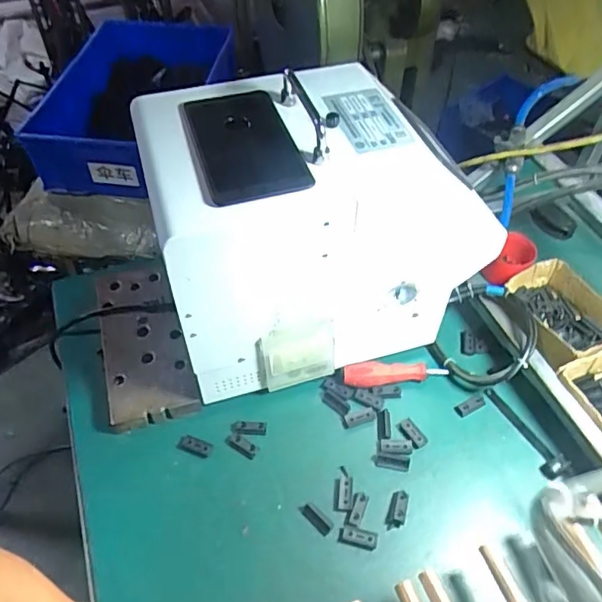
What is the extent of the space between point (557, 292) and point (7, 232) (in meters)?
1.13

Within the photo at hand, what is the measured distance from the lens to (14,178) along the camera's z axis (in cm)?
234.6

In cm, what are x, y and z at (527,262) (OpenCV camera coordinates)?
(32.1, -5.4, 77.5)

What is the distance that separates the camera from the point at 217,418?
648 mm

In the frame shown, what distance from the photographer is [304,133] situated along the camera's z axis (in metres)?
0.61

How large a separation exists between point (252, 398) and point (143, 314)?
0.615 ft

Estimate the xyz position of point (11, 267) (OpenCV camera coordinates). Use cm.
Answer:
(-109.9, -12.8, 207.8)

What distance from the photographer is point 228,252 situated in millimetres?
465

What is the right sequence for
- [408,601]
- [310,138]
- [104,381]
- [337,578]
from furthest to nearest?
[104,381] → [310,138] → [337,578] → [408,601]

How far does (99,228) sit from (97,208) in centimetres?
6.5

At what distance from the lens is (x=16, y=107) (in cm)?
203.5

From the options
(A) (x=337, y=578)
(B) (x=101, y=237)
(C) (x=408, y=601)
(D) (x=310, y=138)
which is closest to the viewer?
(C) (x=408, y=601)

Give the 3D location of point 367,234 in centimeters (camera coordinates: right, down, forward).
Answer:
(6.1, -6.2, 50.8)

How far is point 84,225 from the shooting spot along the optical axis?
4.036 ft

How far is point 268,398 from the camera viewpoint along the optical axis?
669 mm

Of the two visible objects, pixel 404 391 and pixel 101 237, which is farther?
pixel 101 237

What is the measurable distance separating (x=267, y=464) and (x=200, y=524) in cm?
9.4

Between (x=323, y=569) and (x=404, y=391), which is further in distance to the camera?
(x=404, y=391)

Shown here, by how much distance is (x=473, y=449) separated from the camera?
0.63m

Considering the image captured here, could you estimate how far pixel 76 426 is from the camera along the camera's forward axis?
2.154 feet

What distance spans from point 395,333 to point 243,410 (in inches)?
8.05

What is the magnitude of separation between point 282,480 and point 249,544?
0.07 metres

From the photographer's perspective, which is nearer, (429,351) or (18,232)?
(429,351)
